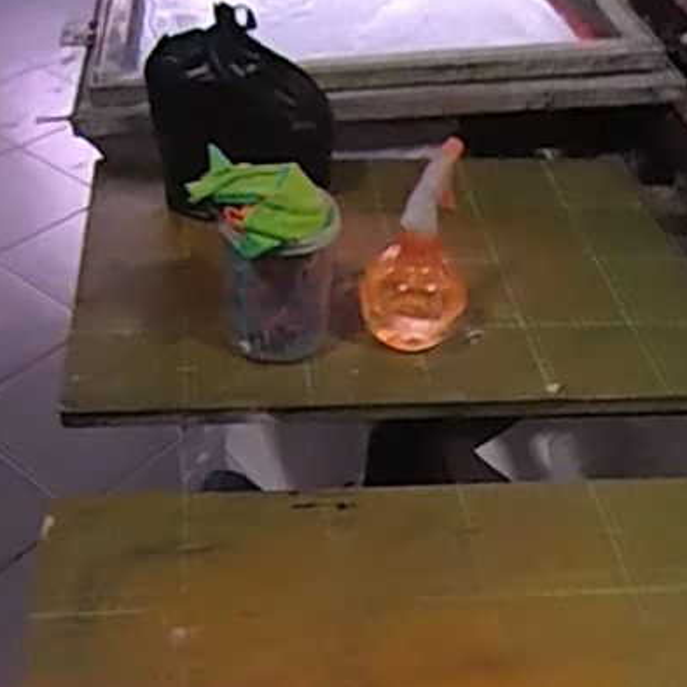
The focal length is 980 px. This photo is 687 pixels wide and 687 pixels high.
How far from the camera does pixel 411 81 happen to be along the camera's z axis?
3.643 feet

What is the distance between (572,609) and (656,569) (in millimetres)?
73

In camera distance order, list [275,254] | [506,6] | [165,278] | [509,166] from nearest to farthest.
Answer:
[275,254], [165,278], [509,166], [506,6]

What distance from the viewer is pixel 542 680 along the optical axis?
611 millimetres

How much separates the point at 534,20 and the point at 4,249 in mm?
1704

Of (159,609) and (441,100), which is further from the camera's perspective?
(441,100)

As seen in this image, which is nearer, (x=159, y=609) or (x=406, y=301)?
(x=159, y=609)

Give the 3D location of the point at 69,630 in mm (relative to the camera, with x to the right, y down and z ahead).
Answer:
(-173, 181, 617)

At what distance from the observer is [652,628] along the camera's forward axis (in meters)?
0.650

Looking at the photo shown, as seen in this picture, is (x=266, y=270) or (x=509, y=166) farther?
(x=509, y=166)

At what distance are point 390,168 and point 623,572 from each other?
567 millimetres

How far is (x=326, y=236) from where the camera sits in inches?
29.91

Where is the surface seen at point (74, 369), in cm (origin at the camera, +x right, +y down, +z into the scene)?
(-22.5, 2.2, 81.4)

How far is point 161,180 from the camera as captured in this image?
98.3 cm

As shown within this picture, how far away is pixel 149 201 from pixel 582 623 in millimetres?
596

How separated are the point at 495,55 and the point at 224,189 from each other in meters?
0.480

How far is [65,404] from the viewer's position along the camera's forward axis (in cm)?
77.4

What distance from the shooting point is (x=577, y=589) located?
0.664 m

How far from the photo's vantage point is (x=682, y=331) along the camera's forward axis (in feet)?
2.970

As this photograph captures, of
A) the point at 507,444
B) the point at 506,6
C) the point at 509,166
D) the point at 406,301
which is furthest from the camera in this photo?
the point at 507,444

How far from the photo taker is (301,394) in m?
0.788

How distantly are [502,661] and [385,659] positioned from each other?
7.4 centimetres

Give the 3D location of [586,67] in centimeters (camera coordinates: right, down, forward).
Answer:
(27.6, -31.4, 111.6)
